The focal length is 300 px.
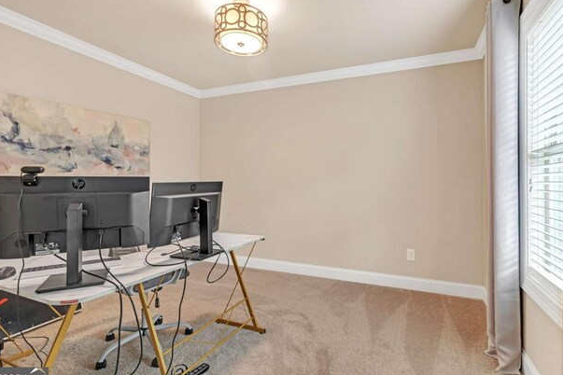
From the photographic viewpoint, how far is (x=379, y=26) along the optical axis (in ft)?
8.54

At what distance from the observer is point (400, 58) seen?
323 cm

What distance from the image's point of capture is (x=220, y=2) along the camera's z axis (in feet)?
7.56

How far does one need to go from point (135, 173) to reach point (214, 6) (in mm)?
2138

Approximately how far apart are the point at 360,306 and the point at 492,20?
2493mm

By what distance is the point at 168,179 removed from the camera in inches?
161

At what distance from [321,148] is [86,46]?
8.88 ft

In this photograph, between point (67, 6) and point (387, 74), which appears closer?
point (67, 6)

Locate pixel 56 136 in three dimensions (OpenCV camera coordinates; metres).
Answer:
(-2.13, -0.48, 2.90)

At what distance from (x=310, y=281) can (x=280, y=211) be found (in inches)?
38.3

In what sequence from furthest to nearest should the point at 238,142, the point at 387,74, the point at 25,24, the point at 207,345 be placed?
the point at 238,142
the point at 387,74
the point at 25,24
the point at 207,345

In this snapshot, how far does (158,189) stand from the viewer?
5.51 feet

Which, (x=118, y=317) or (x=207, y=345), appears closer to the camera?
(x=207, y=345)

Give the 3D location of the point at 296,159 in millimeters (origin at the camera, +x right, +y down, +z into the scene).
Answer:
(196, -356, 3890)

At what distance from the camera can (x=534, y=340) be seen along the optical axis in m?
1.71

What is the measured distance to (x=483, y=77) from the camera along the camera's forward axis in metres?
2.97

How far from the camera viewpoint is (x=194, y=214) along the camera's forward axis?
1879 millimetres

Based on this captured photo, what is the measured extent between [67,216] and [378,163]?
2.96 meters

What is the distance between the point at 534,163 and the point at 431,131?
147cm

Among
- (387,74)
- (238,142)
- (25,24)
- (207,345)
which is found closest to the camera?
(207,345)

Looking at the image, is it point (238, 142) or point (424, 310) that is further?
point (238, 142)

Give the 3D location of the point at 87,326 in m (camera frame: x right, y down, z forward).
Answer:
(-1.55, 1.11, 2.44)

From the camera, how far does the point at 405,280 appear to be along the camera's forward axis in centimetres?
331
